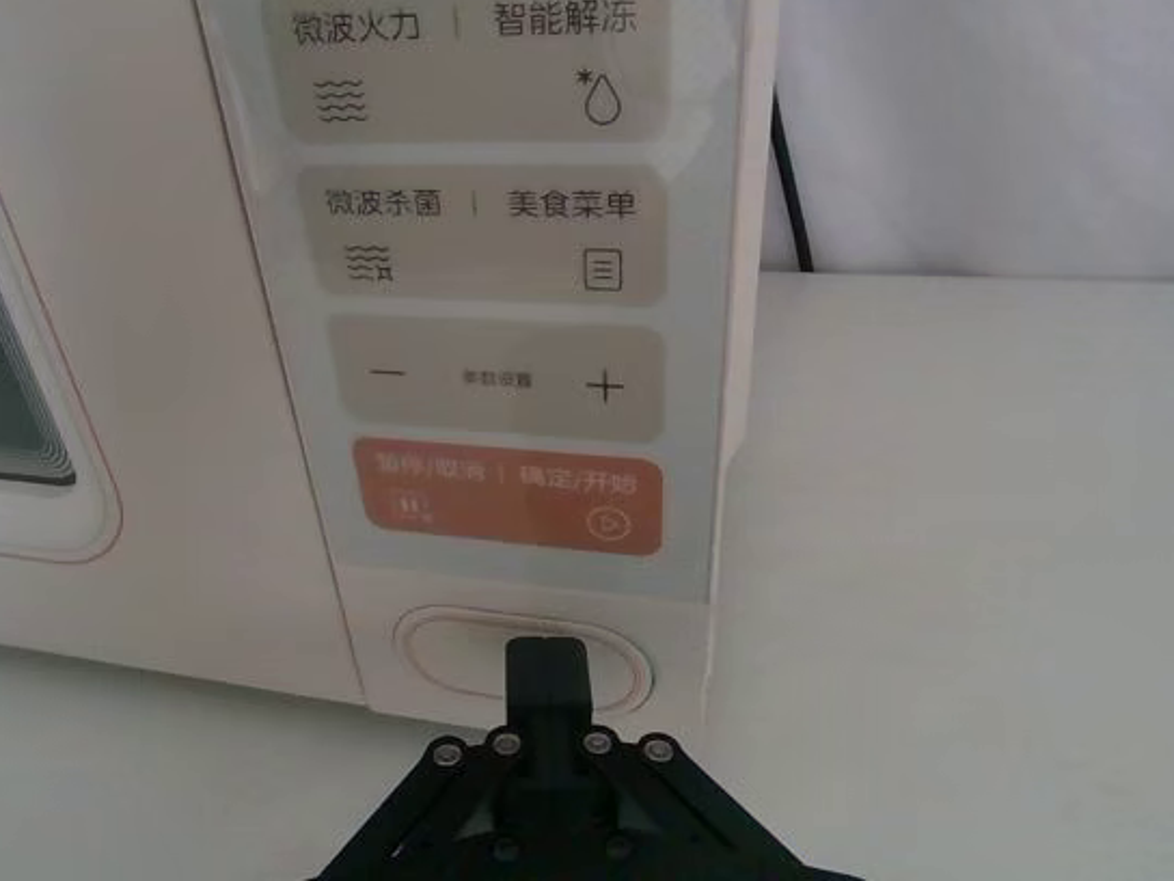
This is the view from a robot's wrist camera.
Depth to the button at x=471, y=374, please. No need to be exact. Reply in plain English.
14 centimetres or so.
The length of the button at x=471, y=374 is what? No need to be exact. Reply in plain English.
It measures roughly 6 centimetres.
